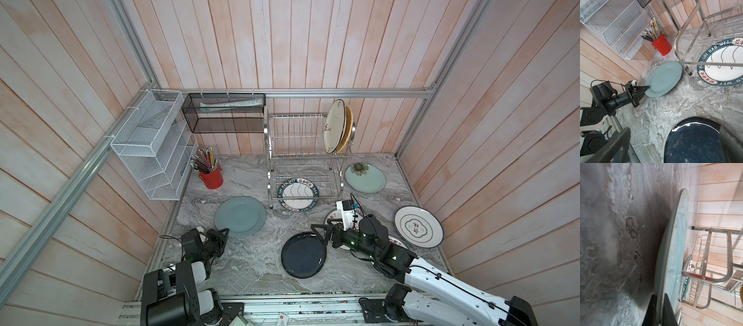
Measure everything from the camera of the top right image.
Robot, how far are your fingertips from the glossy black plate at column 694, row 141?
Approx. 7.6 inches
